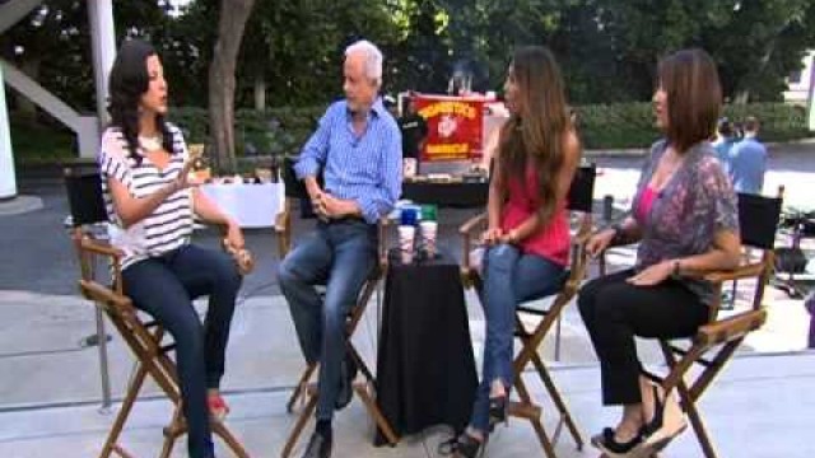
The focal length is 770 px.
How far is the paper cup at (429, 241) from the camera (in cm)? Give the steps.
Endpoints: (428, 220), (428, 258)
Physical size ≈ 14.0 cm
Size in pixels = 258 − 220 = 38 px
Depth = focal length × physical size ÷ size in pixels = 770 × 14.0 ÷ 38 = 283.7 cm
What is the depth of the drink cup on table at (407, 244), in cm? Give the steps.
Endpoints: (406, 225), (406, 263)
Physical size ≈ 13.9 cm
Size in pixels = 263 − 225 = 38 px
Depth = focal length × physical size ÷ size in pixels = 770 × 13.9 ÷ 38 = 281.7 cm
